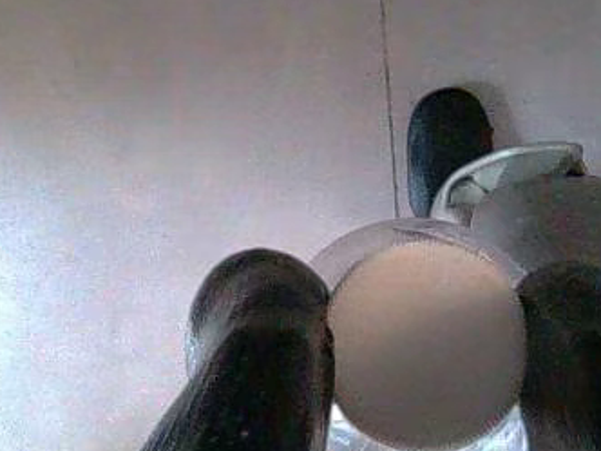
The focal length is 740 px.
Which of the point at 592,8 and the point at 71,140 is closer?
the point at 592,8

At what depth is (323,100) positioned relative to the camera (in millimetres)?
621

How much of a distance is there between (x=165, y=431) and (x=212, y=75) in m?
0.589

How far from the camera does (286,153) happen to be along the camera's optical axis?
0.636 metres

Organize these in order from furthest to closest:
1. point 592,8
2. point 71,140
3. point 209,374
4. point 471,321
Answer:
point 71,140 > point 592,8 > point 471,321 > point 209,374

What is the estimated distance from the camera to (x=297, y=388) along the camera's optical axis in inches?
2.76

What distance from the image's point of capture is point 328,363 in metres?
0.087

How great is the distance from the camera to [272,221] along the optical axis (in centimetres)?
64.0

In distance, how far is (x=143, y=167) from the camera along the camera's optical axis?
66.3cm

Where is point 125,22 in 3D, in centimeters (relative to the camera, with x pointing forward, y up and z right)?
(64.1, 17.1, -14.6)

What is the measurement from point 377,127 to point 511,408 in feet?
1.757

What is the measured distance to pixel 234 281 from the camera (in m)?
0.095

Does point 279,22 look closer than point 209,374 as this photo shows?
No

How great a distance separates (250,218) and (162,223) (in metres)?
0.082

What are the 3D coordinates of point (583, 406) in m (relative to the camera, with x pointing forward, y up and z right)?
(0.070, -0.018, 0.028)

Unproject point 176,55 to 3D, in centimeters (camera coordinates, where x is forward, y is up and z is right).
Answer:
(63.8, 14.4, -10.4)

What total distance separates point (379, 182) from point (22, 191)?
0.325 meters

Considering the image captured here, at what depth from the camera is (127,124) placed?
0.659m

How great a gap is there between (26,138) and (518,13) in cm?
43.9

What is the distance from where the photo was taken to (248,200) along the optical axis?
643 millimetres

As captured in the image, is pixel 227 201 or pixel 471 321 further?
pixel 227 201

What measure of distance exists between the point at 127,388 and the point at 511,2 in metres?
0.488

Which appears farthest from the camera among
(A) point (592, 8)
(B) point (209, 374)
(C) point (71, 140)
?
(C) point (71, 140)
